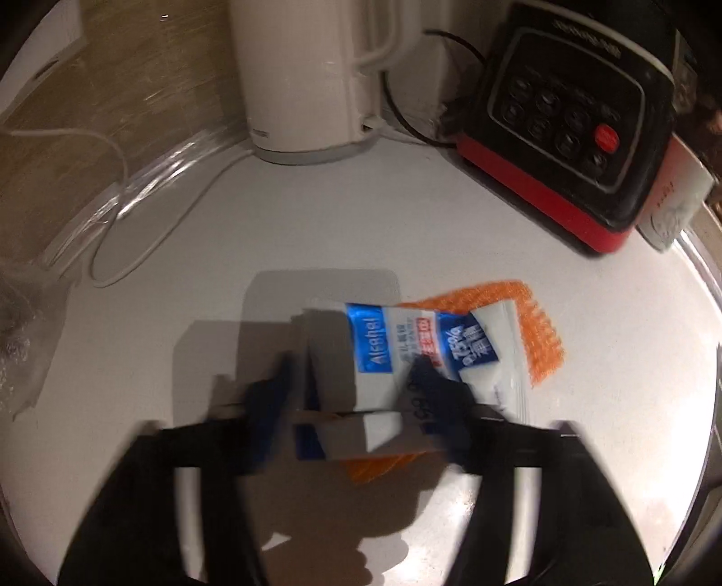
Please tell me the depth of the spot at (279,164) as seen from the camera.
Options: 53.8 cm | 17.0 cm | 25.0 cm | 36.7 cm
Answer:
25.0 cm
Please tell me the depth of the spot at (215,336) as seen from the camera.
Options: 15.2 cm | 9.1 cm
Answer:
15.2 cm
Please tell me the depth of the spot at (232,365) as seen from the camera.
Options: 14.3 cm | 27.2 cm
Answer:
14.3 cm
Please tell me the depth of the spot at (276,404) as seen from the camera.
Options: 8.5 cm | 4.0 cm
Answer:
8.5 cm
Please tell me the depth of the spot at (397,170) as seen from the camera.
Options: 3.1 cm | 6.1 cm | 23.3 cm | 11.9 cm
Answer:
23.3 cm
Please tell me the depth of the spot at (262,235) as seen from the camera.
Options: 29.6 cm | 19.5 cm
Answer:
19.5 cm
